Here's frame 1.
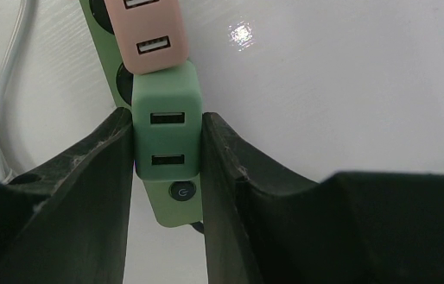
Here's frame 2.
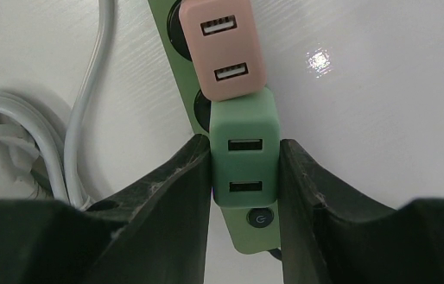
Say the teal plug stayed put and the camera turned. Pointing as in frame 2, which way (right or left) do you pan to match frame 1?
right
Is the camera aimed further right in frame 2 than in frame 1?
no
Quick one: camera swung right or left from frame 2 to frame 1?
right
